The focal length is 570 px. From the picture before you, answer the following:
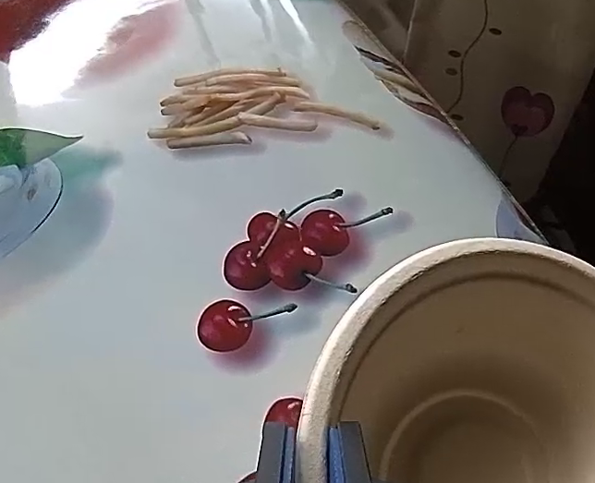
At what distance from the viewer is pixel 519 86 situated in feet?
1.287

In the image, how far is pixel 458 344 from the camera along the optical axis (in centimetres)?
16.7

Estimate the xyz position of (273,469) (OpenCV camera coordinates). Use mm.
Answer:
(-4, 42, 100)

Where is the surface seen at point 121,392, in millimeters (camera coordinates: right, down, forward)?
(-53, 45, 162)

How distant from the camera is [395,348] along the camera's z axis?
0.509 feet

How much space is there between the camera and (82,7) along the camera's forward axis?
250 millimetres

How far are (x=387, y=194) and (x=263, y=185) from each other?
0.160 feet

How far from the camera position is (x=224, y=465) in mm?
157

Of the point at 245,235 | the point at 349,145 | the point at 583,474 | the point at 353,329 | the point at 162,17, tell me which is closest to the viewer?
the point at 353,329

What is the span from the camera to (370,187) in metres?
0.221

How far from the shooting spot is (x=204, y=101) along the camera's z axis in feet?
0.752

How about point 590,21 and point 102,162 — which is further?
point 590,21

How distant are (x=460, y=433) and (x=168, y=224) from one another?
0.400 ft

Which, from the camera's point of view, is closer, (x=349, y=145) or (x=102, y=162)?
(x=102, y=162)

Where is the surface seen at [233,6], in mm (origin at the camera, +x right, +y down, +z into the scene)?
(-32, -117, 265)

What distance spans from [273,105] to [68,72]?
9.1 cm

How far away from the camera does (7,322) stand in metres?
0.163

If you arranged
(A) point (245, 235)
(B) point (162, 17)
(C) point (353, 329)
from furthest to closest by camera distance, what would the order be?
(B) point (162, 17), (A) point (245, 235), (C) point (353, 329)

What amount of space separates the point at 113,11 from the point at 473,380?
0.748 ft

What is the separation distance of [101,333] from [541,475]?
152 millimetres

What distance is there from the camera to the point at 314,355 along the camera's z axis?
18.2 centimetres

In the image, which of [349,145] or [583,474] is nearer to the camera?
[583,474]

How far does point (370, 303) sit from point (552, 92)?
333mm
